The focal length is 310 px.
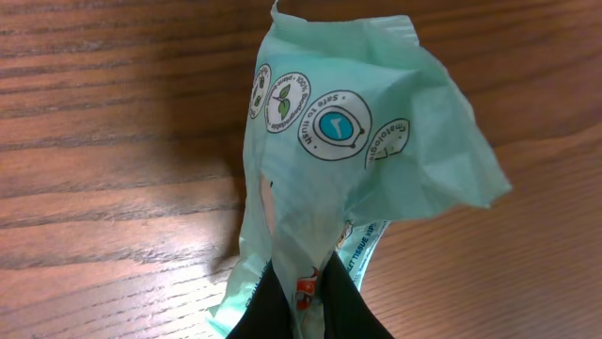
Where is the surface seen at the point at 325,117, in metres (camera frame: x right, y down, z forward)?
(0.007, -0.013, 0.079)

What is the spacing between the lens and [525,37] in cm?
15.5

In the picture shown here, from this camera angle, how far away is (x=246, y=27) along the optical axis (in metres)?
0.12

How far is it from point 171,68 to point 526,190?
7.61 inches

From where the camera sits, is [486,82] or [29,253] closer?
[29,253]

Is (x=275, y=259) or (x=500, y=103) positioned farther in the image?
(x=500, y=103)

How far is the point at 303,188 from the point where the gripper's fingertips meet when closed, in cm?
3.5

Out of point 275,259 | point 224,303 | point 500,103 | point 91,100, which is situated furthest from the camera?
point 500,103

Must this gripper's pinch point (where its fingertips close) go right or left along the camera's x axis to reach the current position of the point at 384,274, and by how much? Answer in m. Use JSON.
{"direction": "right", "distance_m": 0.045}

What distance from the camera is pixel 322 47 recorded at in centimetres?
9.1

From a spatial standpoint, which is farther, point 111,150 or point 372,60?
point 111,150

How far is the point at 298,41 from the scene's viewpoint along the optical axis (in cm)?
9.3

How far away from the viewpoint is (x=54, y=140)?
114 mm

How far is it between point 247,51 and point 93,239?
0.325 feet

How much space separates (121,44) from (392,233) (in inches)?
5.72

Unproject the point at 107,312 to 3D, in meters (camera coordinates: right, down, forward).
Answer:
(-0.081, 0.061, 0.129)

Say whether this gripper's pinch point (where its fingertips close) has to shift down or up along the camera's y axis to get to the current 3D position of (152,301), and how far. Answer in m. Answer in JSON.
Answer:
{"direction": "down", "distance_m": 0.023}

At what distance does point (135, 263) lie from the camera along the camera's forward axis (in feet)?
0.42

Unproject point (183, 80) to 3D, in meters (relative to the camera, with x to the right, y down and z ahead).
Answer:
(-0.046, -0.035, 0.121)

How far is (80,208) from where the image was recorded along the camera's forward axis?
0.12 m

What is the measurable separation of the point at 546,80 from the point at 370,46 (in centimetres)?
13.7

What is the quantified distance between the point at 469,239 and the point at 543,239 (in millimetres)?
53

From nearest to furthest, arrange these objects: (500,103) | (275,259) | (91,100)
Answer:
(275,259) < (91,100) < (500,103)

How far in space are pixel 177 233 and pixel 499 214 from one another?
169 millimetres

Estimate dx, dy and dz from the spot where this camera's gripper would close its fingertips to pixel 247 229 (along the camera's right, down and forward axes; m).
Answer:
(-0.022, -0.008, 0.038)

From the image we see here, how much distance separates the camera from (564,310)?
194 millimetres

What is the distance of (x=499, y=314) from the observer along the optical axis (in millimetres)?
182
